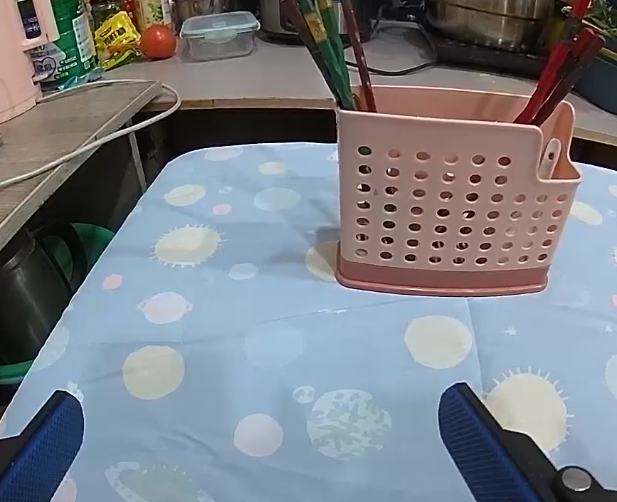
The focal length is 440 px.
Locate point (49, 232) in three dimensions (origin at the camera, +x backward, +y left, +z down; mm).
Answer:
(-561, 377, -29)

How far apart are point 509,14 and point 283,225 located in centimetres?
60.9

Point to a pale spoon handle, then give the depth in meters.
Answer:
(552,156), 0.314 meters

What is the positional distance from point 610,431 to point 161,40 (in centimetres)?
92.9

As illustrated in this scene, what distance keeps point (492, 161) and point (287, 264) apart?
19.0cm

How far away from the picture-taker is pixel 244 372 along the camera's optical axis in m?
0.288

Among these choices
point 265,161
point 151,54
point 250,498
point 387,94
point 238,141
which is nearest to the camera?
point 250,498

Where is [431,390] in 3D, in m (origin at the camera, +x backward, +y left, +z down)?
(-0.271, -0.083, 0.091)

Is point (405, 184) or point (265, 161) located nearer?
point (405, 184)

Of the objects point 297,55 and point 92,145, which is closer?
point 92,145

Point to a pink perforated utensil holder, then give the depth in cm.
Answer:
(452, 206), 29.2 cm

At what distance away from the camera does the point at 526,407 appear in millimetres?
255

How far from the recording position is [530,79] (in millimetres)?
722

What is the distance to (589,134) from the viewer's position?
55.8 centimetres

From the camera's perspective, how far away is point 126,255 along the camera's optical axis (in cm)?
38.9

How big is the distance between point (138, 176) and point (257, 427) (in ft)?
1.771

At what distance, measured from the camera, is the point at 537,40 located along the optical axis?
0.703 m

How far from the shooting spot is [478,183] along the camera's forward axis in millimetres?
279

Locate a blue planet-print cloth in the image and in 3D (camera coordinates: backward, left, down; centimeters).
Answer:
[292, 369], at (-28.9, 1.0, 8.0)

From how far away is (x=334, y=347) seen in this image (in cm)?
30.3
